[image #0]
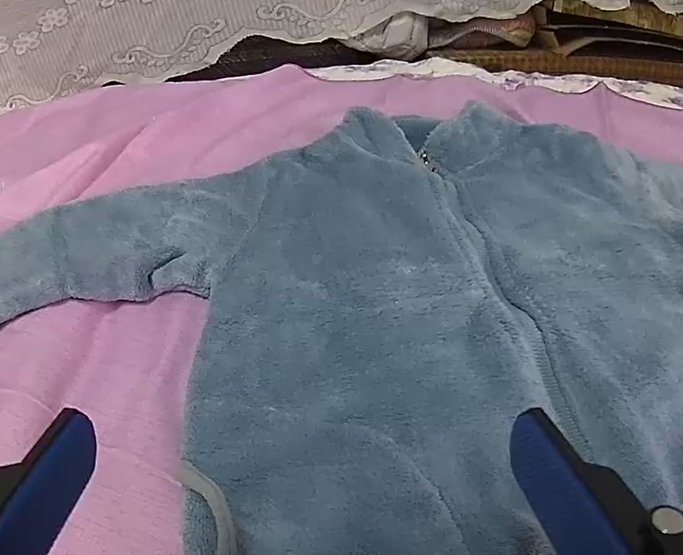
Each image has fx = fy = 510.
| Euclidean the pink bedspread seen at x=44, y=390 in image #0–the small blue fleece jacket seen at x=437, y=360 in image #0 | 8.2 in |
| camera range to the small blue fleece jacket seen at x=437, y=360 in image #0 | 9.4 in |
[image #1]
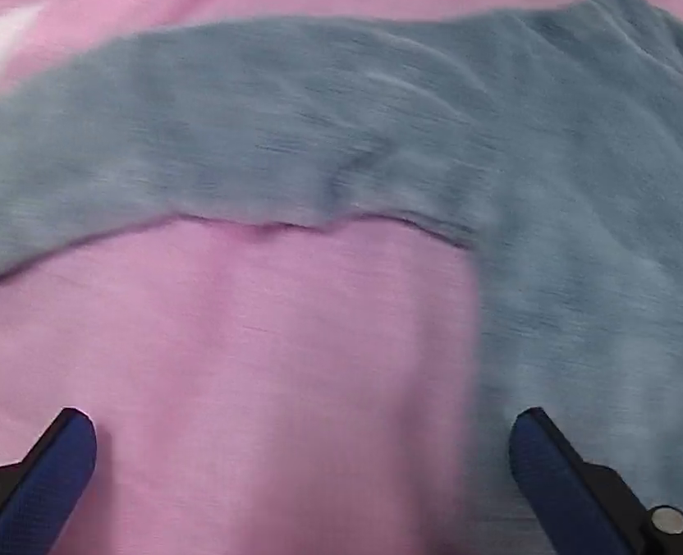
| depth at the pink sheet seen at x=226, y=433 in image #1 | 4.9 in |
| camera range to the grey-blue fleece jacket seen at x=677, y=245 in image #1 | 5.9 in |
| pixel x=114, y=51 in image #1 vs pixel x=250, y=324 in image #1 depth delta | 1.9 in |
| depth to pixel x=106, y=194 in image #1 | 5.5 in |
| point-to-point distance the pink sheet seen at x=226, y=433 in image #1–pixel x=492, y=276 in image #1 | 3.4 in |
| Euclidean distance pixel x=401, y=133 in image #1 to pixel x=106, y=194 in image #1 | 4.2 in |
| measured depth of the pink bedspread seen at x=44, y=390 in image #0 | 9.3 in |
